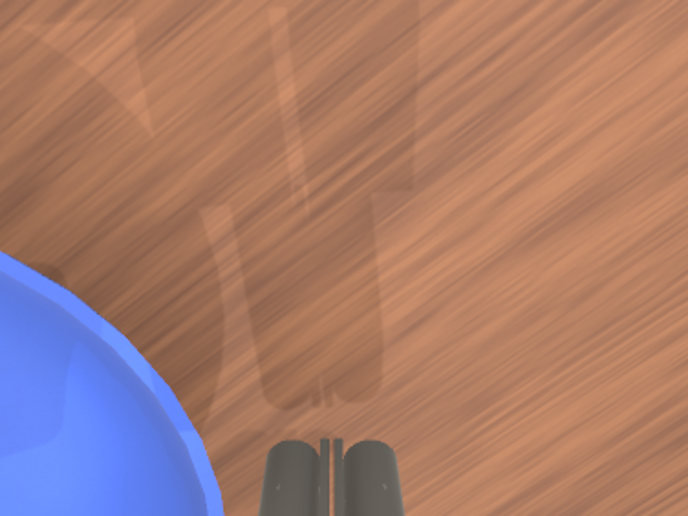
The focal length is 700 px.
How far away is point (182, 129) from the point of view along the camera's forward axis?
144mm

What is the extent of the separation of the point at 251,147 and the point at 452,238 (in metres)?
0.049

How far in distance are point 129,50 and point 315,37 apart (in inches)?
1.46

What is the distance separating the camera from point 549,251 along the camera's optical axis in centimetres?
16.1

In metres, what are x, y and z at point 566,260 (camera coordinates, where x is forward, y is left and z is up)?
(0.162, -0.051, -0.001)

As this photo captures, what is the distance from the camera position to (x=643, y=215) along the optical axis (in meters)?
0.160

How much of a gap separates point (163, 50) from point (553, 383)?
0.119 meters

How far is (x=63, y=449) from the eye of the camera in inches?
6.43

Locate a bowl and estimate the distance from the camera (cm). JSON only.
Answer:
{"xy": [19, 432], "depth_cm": 16.1}

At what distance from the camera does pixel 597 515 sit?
0.620 feet

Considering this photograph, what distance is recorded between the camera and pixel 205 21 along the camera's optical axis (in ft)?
0.449

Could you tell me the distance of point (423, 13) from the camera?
0.140m

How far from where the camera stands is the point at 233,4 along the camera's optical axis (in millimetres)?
136

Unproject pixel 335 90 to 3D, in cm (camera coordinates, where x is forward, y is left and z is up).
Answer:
(14.4, 0.2, 3.5)
